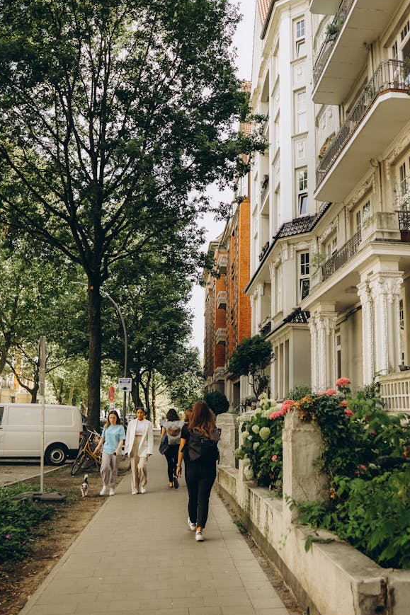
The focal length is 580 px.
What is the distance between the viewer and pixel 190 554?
6.66m

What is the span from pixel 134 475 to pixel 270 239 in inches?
880

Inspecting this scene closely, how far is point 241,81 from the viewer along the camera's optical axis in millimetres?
18644

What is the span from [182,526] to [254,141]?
44.2ft

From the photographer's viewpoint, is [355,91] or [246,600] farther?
[355,91]

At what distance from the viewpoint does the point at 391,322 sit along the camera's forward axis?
14.0 meters

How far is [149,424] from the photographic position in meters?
12.3

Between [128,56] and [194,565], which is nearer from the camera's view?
[194,565]

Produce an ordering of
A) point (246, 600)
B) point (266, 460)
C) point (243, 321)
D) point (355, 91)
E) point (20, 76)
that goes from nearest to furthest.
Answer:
point (246, 600)
point (266, 460)
point (20, 76)
point (355, 91)
point (243, 321)

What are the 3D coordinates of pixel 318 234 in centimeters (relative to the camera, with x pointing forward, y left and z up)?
(2583, -504, 324)

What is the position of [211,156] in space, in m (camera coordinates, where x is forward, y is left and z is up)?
(17.74, -0.20, 4.58)

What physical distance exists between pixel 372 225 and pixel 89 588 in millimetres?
11206

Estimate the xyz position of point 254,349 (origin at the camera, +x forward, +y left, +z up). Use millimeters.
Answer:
(30204, -2586, -2179)

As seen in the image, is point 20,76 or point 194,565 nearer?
point 194,565

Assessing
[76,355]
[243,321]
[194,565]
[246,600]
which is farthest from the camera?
[243,321]

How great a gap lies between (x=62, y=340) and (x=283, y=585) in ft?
102

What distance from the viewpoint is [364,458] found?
189 inches

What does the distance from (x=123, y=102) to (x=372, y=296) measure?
908 cm

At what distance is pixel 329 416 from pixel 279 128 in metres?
28.2

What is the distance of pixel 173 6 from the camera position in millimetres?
17072

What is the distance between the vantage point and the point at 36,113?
669 inches

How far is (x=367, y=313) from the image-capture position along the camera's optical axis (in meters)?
14.9

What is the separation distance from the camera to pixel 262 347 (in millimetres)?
30193
